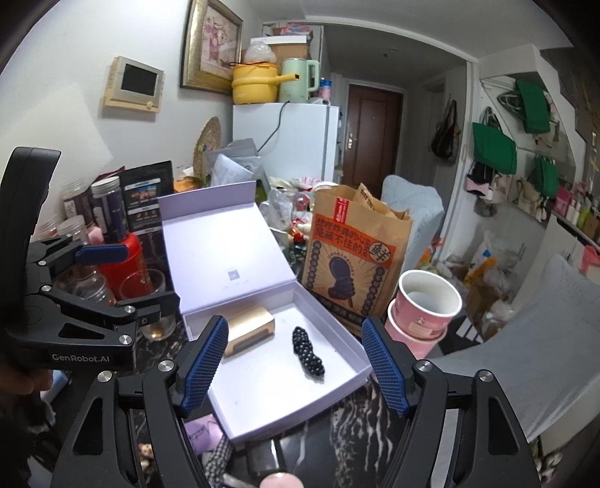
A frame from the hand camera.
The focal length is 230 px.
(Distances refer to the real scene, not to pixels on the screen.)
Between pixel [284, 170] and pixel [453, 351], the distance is 133.3 centimetres.
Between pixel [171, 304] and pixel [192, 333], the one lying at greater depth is pixel [192, 333].
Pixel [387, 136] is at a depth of 325.8 centimetres.
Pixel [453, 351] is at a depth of 99.6 centimetres.
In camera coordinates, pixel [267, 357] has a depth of 35.0 centimetres.
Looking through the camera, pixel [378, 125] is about 319.1 centimetres away.
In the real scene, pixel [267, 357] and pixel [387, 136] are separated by 394.1 centimetres, point to point.
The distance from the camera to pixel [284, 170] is 106.0 centimetres.
